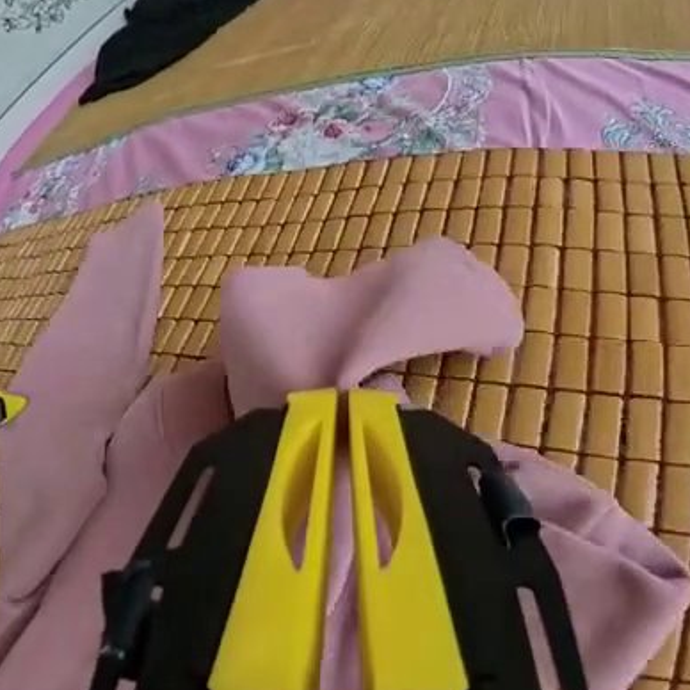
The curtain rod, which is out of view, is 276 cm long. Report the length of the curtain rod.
The curtain rod is 276 cm long.

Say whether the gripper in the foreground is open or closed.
Closed or nearly closed

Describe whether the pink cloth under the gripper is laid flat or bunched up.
The pink cloth is bunched up and wrinkled.

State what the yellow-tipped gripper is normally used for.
Grasping and picking up objects

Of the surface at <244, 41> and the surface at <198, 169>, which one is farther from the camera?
surface at <244, 41>

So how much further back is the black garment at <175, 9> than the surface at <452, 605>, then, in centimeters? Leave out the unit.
101.9

